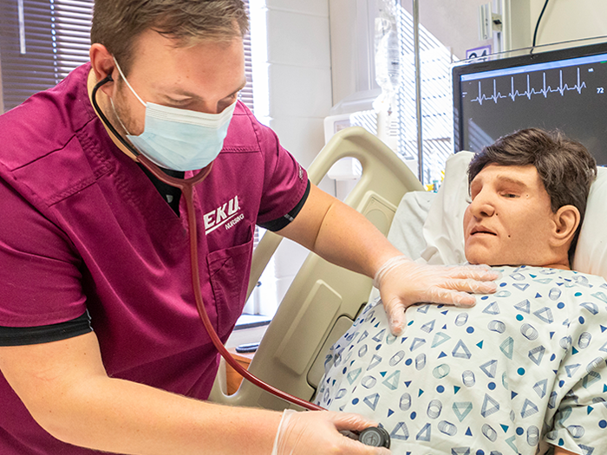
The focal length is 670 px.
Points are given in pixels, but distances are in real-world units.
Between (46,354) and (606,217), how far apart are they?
1.09 m

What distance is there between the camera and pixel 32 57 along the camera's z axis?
3044mm

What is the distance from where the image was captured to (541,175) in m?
1.38

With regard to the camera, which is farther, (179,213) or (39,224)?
(179,213)

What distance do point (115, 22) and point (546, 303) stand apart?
84cm

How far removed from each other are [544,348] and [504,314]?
93 mm

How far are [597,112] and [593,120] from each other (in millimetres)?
29

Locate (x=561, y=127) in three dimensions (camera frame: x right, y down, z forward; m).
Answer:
(0.80, -0.31, 2.01)

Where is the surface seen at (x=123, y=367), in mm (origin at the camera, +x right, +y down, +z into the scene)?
(-299, 236, 1197)

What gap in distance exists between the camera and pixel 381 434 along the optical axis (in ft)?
3.30

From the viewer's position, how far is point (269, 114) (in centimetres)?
341

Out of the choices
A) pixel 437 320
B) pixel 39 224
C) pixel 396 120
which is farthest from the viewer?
pixel 396 120

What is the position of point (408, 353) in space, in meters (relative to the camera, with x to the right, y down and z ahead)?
(0.19, 0.22, 1.17)

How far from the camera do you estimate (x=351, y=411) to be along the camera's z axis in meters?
1.18

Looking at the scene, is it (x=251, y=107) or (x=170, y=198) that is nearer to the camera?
(x=170, y=198)

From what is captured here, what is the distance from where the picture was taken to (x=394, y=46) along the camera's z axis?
316 centimetres

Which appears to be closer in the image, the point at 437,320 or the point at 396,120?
the point at 437,320

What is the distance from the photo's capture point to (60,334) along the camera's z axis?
3.27 feet

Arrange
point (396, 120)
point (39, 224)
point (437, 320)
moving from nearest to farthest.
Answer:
1. point (39, 224)
2. point (437, 320)
3. point (396, 120)

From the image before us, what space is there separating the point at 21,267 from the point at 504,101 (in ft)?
5.33

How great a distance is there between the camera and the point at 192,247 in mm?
1167

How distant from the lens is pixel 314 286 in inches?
66.9

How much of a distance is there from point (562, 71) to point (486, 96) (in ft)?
0.93
